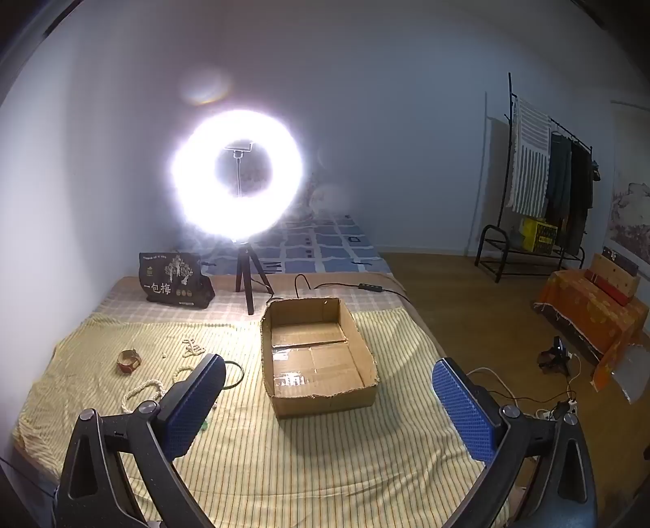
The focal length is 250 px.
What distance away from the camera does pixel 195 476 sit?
230 millimetres

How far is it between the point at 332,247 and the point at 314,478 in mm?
955

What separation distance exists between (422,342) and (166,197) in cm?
121.3

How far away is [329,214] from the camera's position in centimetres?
175.6

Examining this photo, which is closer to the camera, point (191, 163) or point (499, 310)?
point (191, 163)

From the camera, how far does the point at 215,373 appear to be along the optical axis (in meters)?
0.094

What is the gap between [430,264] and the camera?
6.152 feet

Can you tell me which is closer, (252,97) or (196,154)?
(196,154)

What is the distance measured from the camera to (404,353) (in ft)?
1.582

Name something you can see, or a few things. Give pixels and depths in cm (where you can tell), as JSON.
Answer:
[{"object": "open brown cardboard box", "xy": [366, 353], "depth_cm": 41.5}, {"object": "bangle", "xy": [236, 374]}]

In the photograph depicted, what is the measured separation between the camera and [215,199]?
52.2cm

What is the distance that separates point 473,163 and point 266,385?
2.229 meters

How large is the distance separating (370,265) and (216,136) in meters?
0.698

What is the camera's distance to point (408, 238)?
198.6cm

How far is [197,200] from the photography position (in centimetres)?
50.4

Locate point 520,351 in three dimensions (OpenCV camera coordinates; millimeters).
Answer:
(951, 340, 924)

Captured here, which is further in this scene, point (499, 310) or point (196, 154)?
point (499, 310)

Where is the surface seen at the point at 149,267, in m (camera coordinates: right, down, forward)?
(-0.509, -0.043, 0.582)
